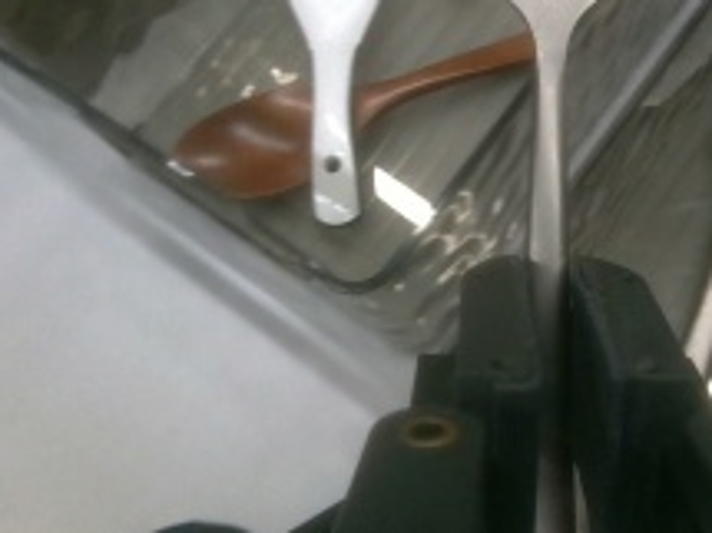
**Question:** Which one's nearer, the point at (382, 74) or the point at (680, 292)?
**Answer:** The point at (680, 292).

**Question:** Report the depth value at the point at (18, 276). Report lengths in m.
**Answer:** 0.291 metres.

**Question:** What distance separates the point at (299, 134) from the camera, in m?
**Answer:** 0.254 metres.

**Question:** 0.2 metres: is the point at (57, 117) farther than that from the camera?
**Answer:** Yes.

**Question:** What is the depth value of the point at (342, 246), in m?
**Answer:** 0.258 metres.

